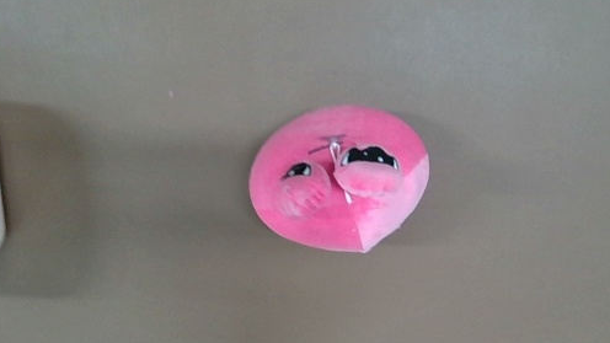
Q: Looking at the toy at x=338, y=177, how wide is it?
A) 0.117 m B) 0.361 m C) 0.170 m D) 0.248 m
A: C) 0.170 m
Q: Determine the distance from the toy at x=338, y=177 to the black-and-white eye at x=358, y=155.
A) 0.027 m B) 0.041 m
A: A) 0.027 m
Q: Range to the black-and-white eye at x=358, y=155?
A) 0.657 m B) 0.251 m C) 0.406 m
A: C) 0.406 m
